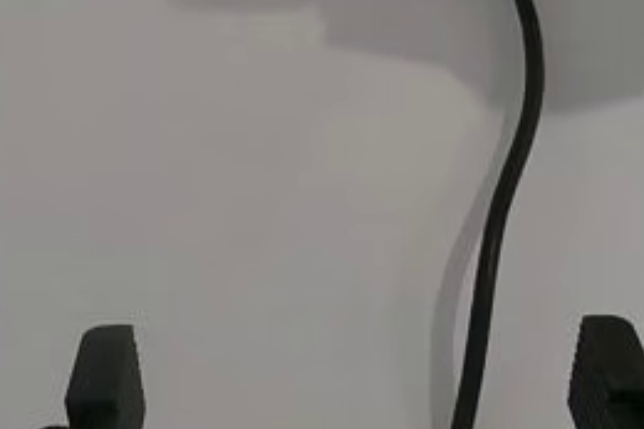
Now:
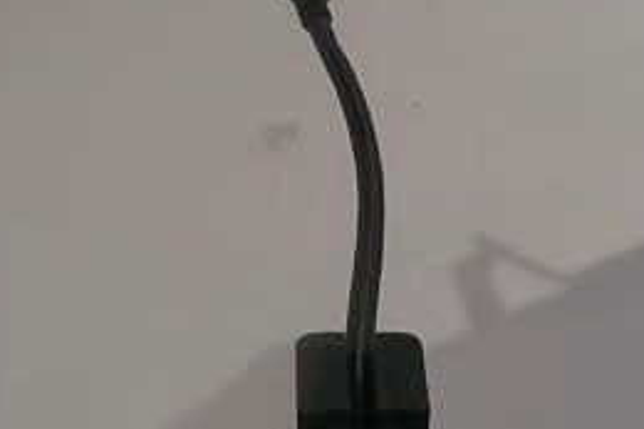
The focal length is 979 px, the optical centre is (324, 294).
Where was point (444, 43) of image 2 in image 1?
out of view
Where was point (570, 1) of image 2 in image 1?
out of view
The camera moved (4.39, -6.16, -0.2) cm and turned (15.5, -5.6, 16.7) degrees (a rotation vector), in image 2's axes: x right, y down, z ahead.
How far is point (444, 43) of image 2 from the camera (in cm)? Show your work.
Match in image 1: out of view, so can't triangulate
Depth ≈ 44.4 cm
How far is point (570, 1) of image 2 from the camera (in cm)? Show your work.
Match in image 1: out of view, so can't triangulate
Depth ≈ 42.8 cm
